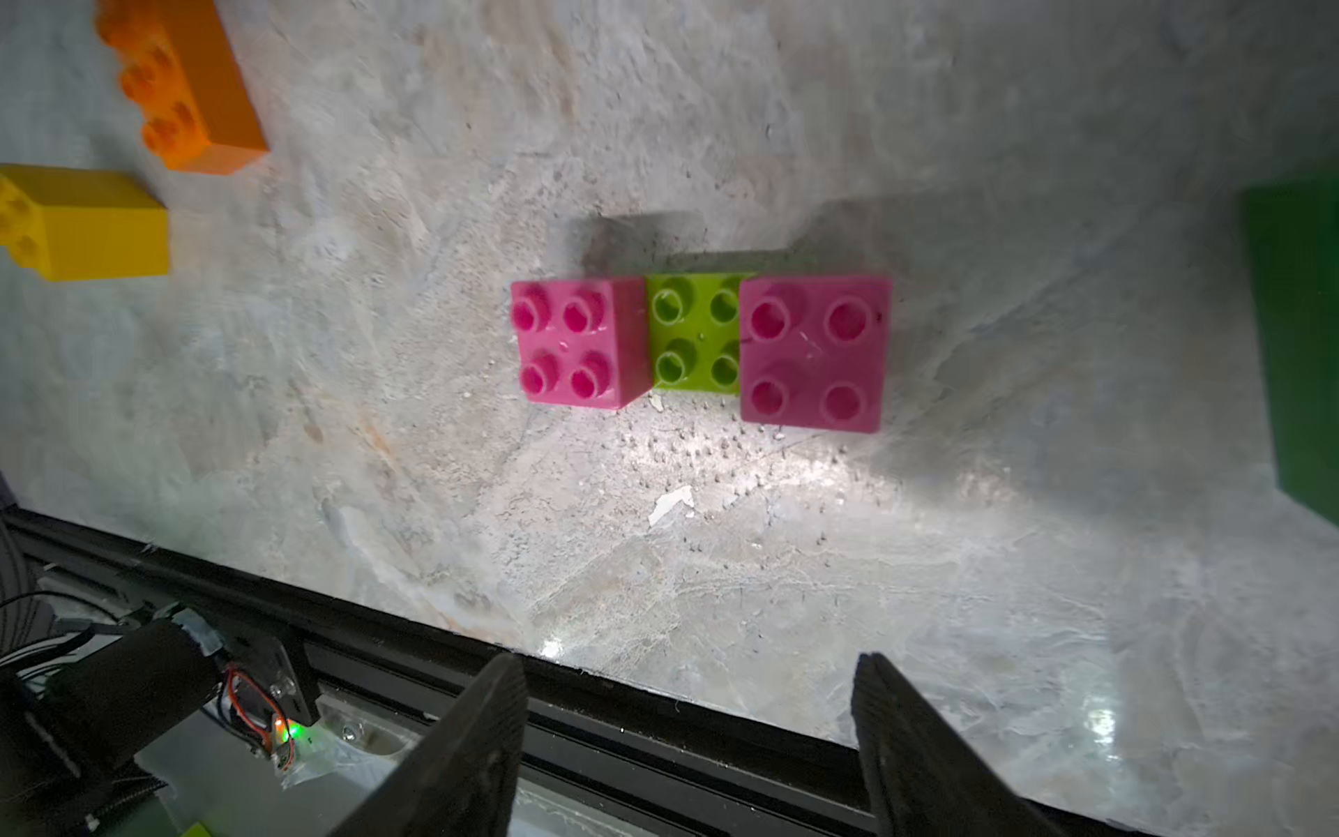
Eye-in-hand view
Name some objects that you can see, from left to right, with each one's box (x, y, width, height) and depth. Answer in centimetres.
orange toy brick: [96, 0, 172, 174]; 16.2 cm
pink toy brick: [511, 277, 142, 132]; 12.8 cm
lime green toy brick: [647, 273, 104, 120]; 13.5 cm
pink toy brick: [739, 276, 152, 156]; 10.6 cm

